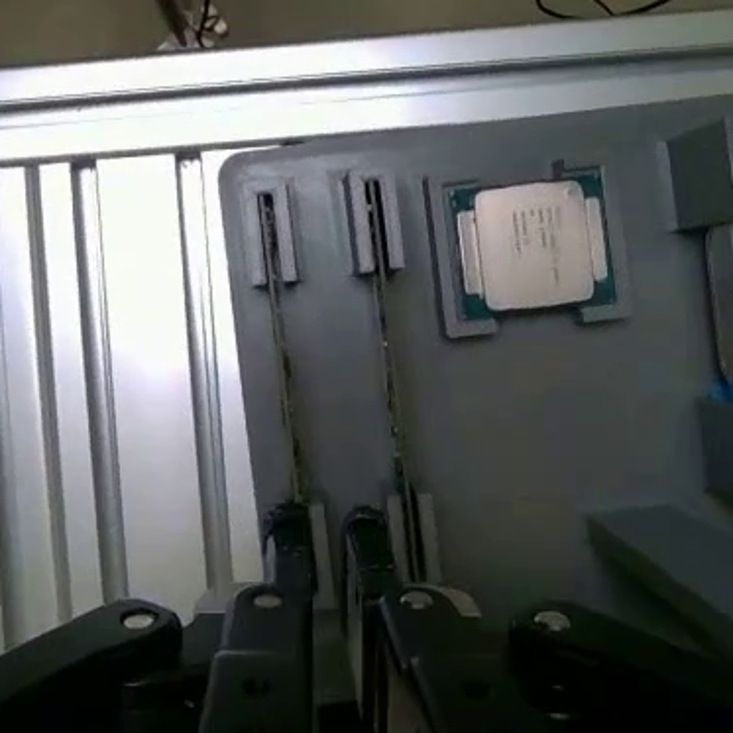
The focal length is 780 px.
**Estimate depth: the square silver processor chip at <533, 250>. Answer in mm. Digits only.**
262

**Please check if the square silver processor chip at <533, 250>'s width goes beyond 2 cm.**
Yes

